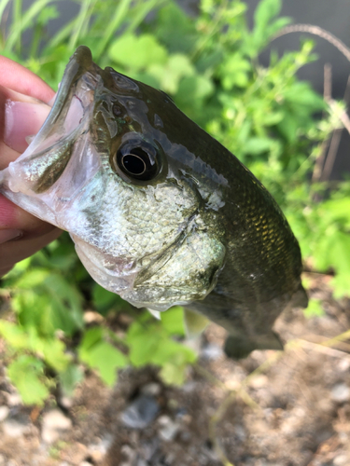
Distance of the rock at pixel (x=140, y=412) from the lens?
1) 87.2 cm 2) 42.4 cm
2) 42.4 cm
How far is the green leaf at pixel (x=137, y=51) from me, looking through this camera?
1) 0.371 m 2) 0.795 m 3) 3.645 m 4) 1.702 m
1) 0.371 m
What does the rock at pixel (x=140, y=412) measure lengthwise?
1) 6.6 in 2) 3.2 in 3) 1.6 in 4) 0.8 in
3) 1.6 in
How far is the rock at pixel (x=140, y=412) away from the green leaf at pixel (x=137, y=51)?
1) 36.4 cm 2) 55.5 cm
1) 36.4 cm
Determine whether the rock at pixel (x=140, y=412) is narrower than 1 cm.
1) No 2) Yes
1) No
